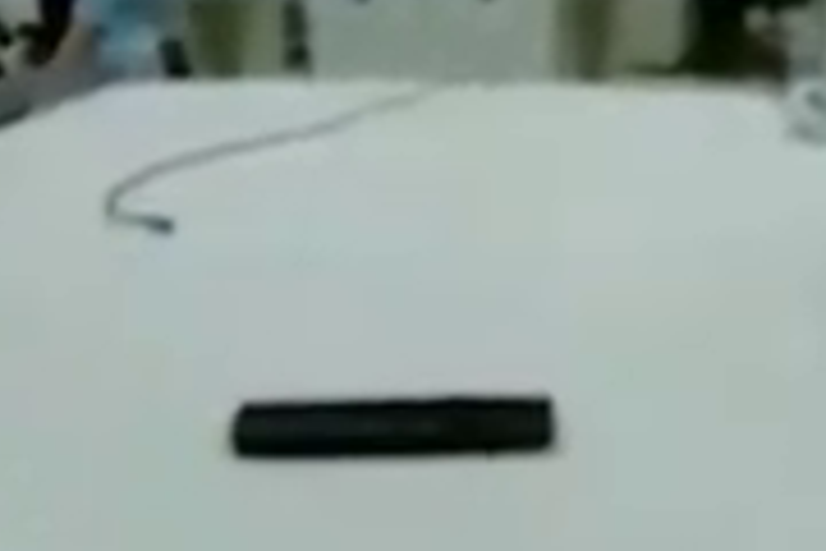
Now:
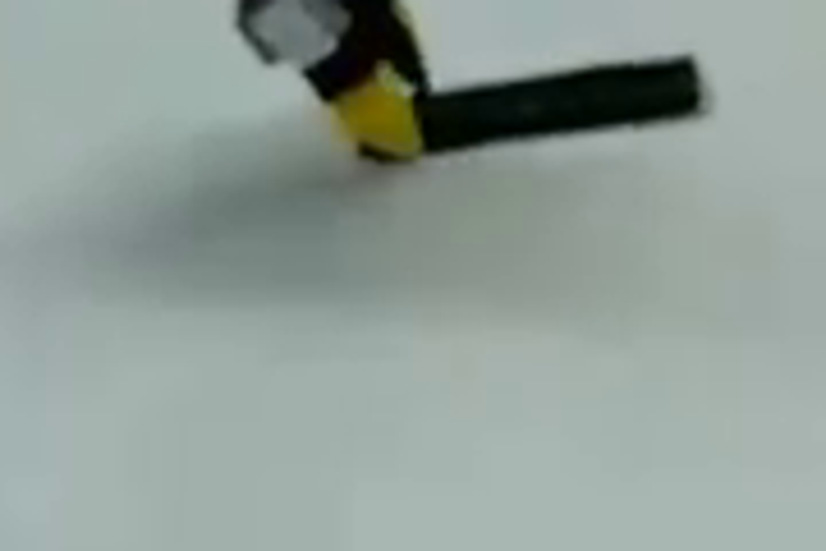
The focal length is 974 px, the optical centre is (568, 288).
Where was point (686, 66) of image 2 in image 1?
[542, 405]
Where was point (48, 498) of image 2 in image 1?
out of view
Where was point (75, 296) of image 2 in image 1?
out of view
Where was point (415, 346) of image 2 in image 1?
out of view
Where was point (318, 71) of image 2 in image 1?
moved
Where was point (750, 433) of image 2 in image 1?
out of view
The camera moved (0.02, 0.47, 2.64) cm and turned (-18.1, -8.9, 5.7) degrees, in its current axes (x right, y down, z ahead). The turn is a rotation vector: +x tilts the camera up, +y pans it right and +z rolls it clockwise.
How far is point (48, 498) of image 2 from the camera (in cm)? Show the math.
In image 1: out of view, so can't triangulate
Estimated depth ≈ 29.6 cm
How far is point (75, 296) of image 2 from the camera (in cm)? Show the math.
In image 1: out of view, so can't triangulate
Estimated depth ≈ 38.4 cm
